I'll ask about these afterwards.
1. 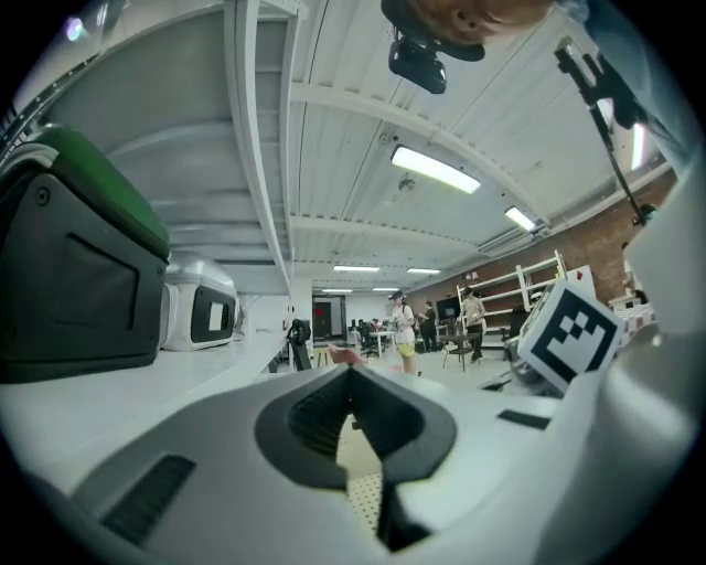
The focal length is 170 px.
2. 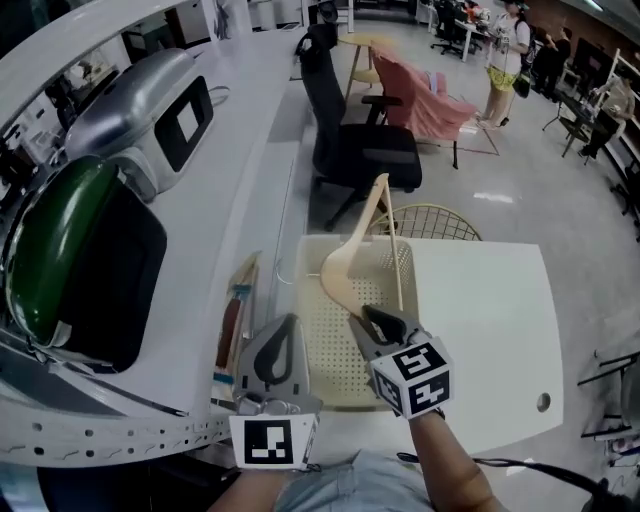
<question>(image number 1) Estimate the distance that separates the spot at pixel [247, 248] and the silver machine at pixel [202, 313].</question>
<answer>0.42 m.</answer>
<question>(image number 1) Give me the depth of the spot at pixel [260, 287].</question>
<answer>1.28 m.</answer>
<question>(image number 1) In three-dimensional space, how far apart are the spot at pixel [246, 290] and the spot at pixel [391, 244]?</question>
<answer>3.19 m.</answer>
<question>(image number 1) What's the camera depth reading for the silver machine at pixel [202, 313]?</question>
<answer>0.34 m.</answer>
